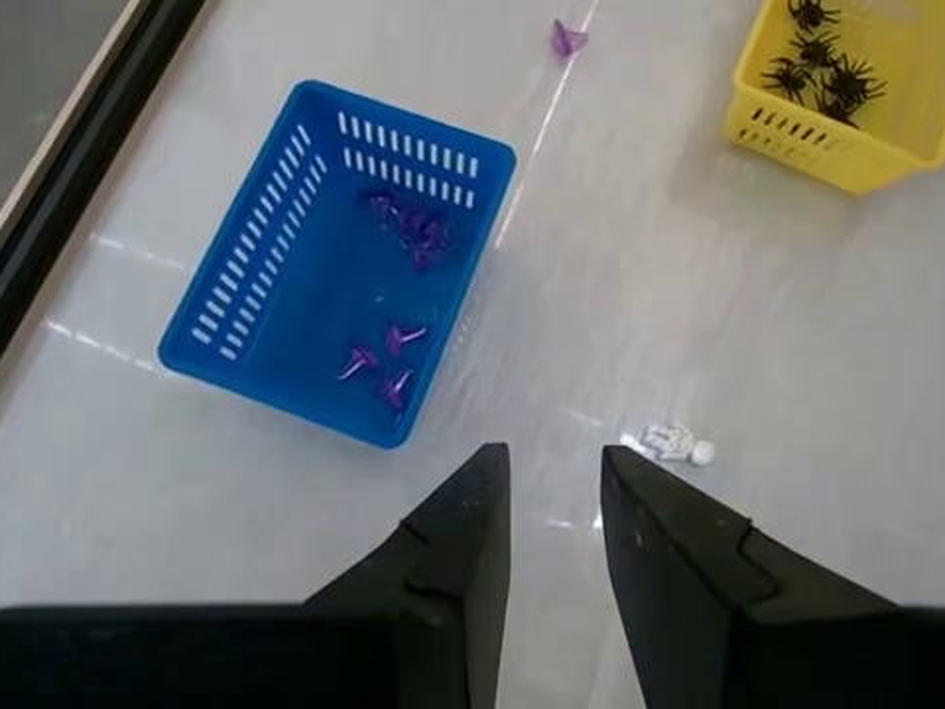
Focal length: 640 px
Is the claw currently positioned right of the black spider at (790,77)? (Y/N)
N

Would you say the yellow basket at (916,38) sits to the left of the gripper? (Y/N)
N

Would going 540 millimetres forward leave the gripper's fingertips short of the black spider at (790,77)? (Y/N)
N

